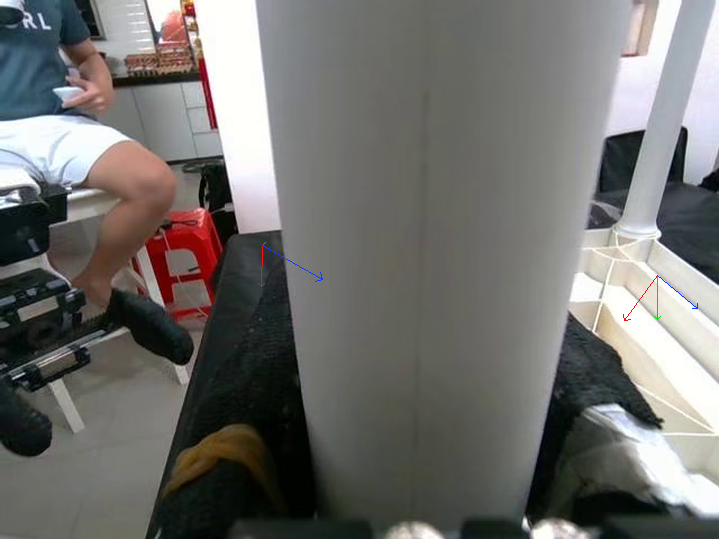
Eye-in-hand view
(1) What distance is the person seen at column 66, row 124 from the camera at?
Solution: 108.9 centimetres
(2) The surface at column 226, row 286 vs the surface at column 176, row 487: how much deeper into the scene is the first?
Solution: 59.2 centimetres
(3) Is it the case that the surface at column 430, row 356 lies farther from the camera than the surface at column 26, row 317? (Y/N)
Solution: N
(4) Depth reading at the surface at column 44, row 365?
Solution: 26.6 centimetres
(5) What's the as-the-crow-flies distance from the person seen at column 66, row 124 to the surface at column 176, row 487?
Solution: 128.2 centimetres
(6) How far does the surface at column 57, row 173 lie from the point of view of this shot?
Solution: 105.5 centimetres
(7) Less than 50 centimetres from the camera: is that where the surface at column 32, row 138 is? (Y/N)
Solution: N
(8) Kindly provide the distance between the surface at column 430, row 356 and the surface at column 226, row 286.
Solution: 62.6 centimetres
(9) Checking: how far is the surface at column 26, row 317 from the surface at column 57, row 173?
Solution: 98.1 centimetres
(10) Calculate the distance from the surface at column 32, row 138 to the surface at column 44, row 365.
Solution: 102.3 centimetres
